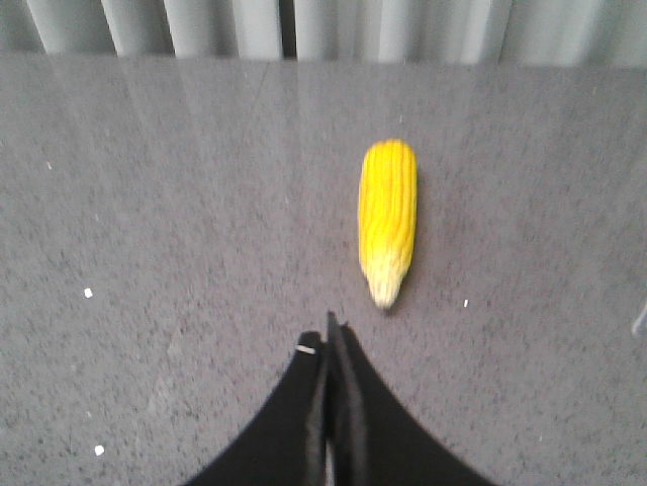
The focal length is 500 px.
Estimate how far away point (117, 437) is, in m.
0.314
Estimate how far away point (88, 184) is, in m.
0.489
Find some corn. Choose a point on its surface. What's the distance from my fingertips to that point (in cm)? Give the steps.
Where the fingertips would meet: at (333, 368), depth ~ 11.7 cm
Corn: at (387, 184), depth ~ 41.9 cm
Forward = object depth - fingertip depth = 41.9 - 11.7 = 30.2 cm
Right of the fingertips ~ 5.4 cm
Down from the fingertips ~ -7.1 cm
Straight-line distance = sqrt(forward**2 + right**2 + down**2) = sqrt(30.2**2 + 5.4**2 + (-7.1)**2) = 31.5 cm
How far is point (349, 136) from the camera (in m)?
0.547
